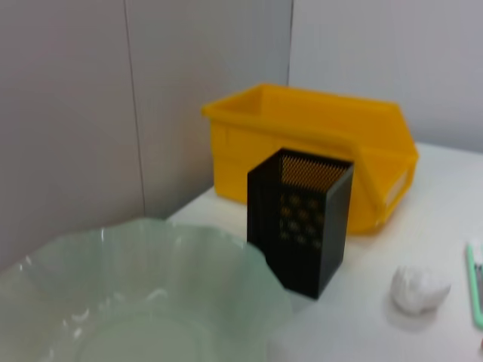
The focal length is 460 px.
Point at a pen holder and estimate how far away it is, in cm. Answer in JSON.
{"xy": [299, 191], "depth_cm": 36.2}
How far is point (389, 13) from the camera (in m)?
0.728
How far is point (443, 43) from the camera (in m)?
0.718
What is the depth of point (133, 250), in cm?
40.5
